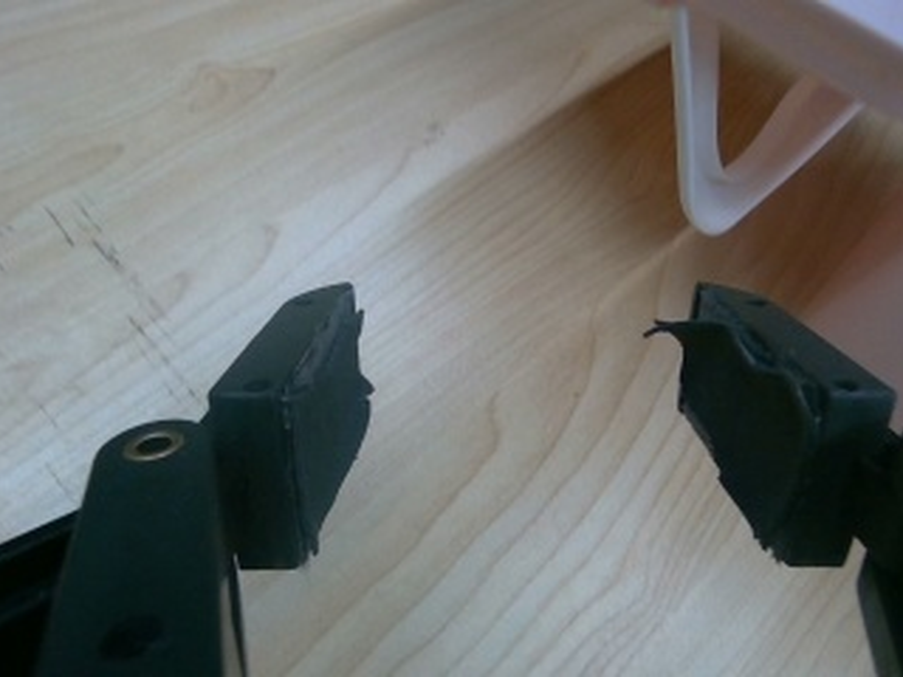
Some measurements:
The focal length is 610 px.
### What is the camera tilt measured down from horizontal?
62 degrees

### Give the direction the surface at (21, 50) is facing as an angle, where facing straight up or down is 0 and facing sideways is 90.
0 degrees

